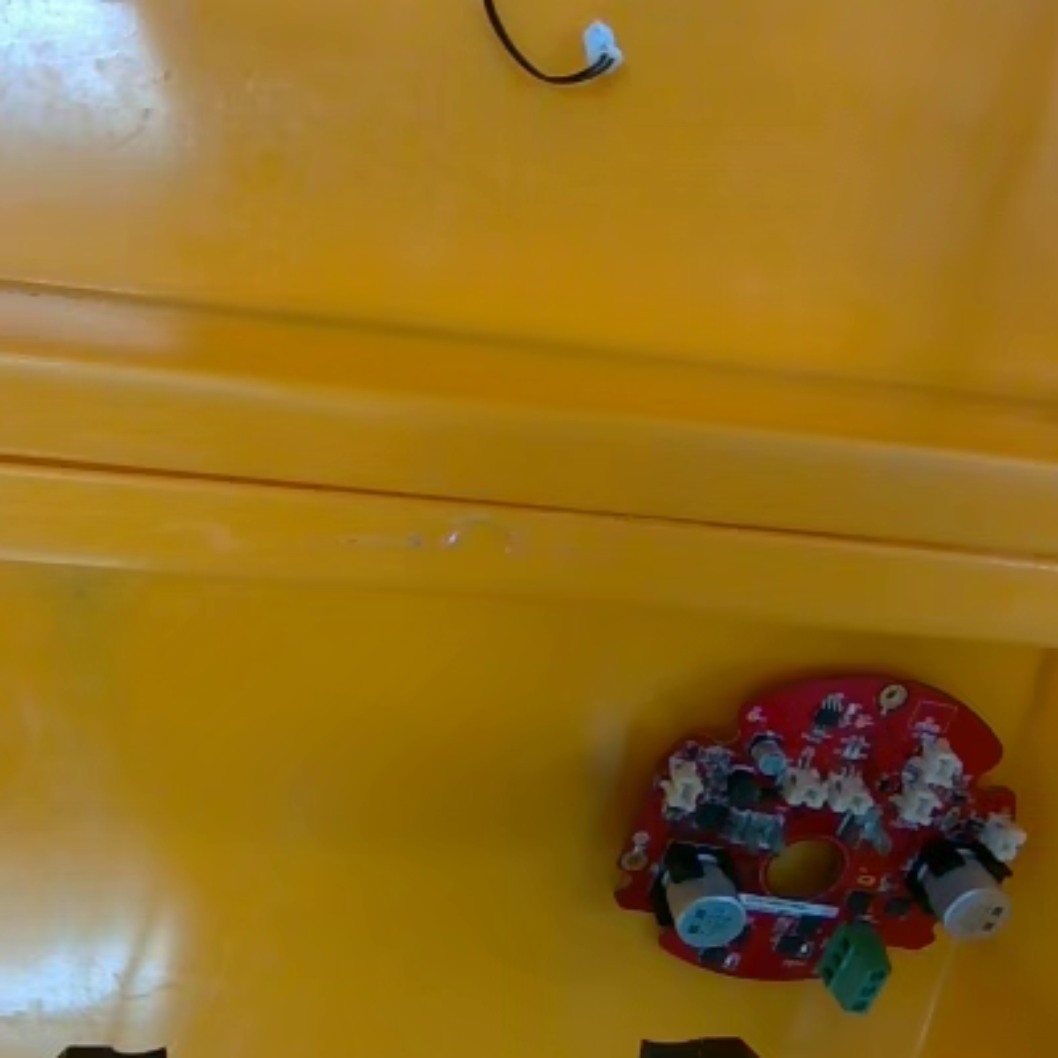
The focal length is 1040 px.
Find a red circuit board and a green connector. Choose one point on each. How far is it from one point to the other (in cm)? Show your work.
Red circuit board: at (890, 736), depth ≈ 23.5 cm
Green connector: at (853, 966), depth ≈ 25.3 cm
Gap in the image plane ≈ 5.9 cm
Depth gap = 25.3 - 23.5 = 1.8 cm
Total distance = sqrt(gap in the image plane^2 + depth gap^2) = sqrt(5.9^2 + 1.8^2) = 6.2 cm
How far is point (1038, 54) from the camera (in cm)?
20.2
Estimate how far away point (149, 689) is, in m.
0.230
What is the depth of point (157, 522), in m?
0.154
